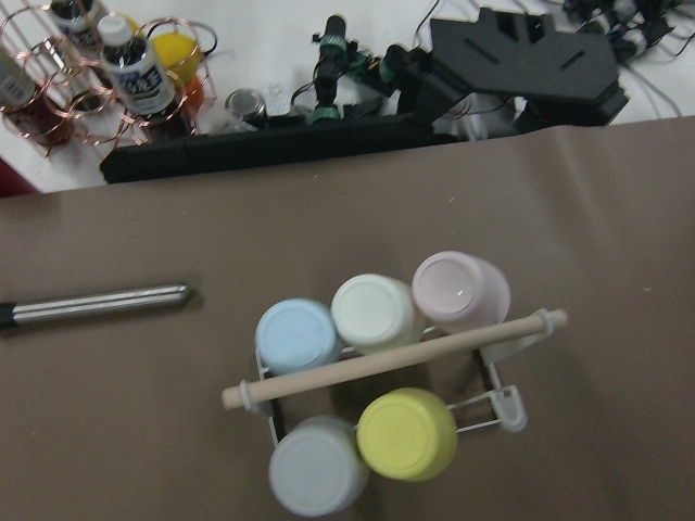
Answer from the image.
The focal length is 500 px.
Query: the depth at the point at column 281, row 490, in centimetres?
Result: Roughly 38.4 cm from the viewpoint.
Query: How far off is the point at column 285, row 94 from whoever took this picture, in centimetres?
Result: Maybe 79.9 cm.
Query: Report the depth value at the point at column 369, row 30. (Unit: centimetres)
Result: It's about 88.8 cm away.
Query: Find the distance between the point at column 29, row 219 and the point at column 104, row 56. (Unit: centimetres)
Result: Somewhere around 20.8 cm.
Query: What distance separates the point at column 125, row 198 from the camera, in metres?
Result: It's about 0.606 m away.
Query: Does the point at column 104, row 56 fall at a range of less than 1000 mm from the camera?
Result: yep
